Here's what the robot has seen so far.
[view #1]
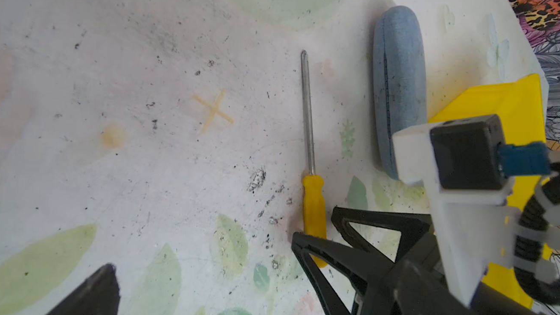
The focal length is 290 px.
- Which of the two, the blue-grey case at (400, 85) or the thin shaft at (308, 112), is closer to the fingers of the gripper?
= thin shaft
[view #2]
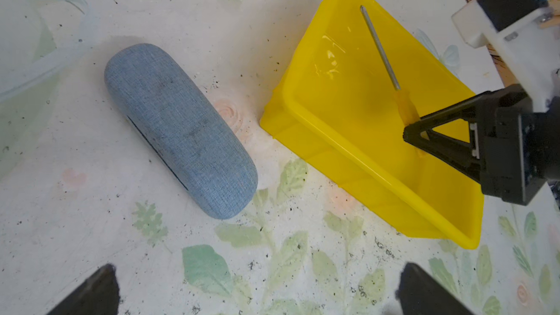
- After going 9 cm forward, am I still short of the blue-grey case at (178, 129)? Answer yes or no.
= Yes.
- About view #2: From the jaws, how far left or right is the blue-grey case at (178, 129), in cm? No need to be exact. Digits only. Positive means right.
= -7
